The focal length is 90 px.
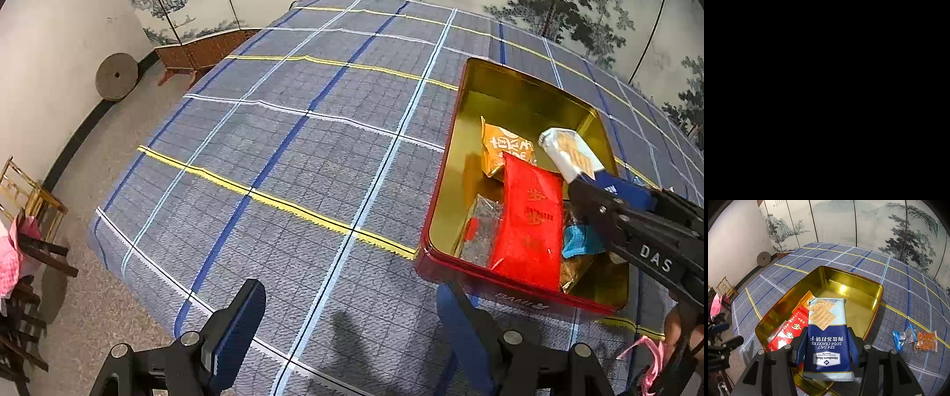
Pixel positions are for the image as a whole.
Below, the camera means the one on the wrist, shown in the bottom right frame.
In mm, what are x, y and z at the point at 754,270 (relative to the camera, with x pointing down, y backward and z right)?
(-1025, -2015, -2186)

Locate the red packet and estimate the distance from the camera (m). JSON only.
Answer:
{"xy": [789, 332], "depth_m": 0.140}

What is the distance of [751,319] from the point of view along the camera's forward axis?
221 mm

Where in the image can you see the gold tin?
(877, 296)

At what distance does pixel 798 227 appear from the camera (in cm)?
96.2

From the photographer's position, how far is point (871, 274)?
0.889 ft

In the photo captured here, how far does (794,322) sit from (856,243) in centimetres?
103.0

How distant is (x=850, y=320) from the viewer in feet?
0.615

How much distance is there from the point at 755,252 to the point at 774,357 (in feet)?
9.965

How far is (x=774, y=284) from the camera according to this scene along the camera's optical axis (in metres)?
0.307

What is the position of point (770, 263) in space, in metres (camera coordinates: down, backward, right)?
(-1.217, -2.185, -1.653)

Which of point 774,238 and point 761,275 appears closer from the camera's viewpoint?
point 761,275

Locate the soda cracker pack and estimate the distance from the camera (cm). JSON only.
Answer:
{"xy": [827, 328], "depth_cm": 11.2}

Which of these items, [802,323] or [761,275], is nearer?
[802,323]

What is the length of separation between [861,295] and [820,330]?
153 mm

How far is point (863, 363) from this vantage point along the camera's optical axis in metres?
0.061

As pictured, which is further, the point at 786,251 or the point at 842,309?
the point at 786,251

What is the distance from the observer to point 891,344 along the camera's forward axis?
0.138 meters

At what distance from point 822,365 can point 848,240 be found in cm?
110.2

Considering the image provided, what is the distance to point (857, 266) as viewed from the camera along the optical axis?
30.9 cm
